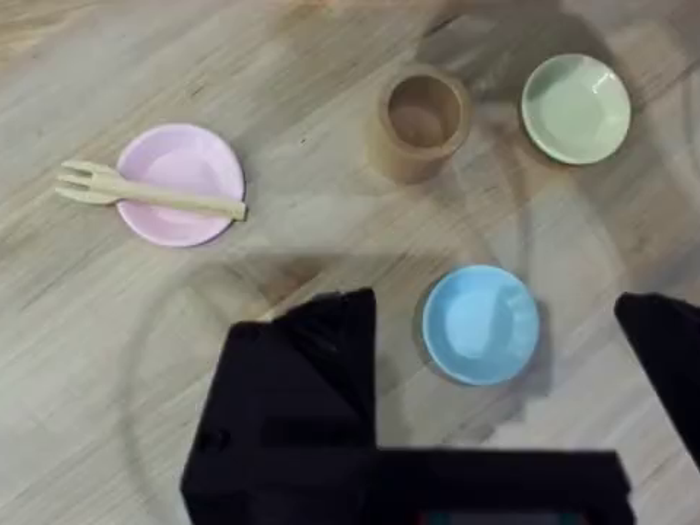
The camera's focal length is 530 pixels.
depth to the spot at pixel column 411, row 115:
35.8 cm.
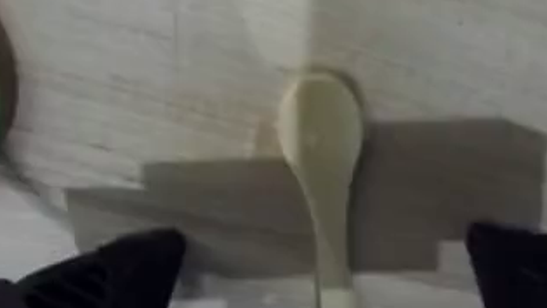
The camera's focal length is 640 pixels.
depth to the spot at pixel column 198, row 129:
19.3 cm.
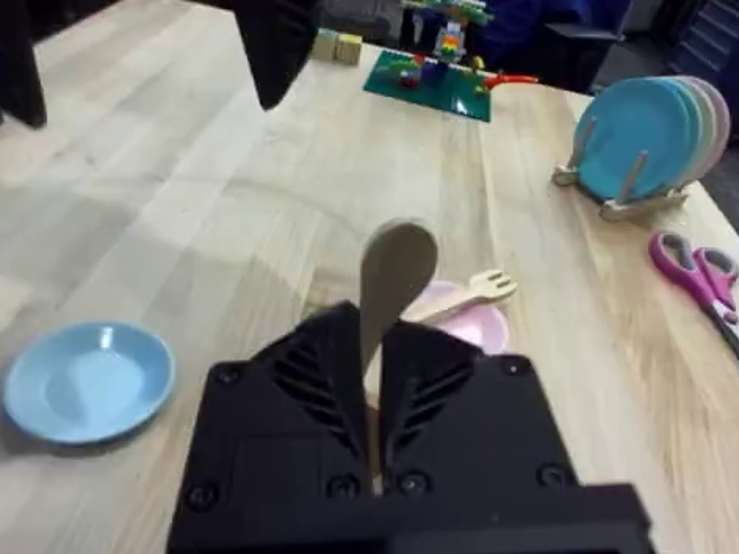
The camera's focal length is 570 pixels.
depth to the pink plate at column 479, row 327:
38.9 cm.
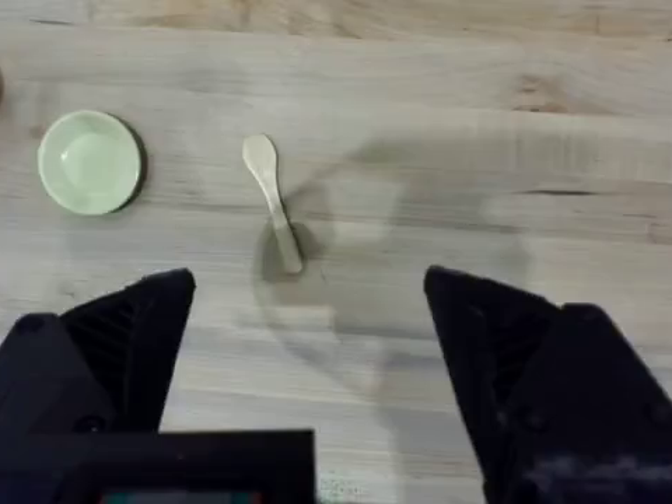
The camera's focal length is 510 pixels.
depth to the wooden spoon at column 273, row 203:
39.3 cm.
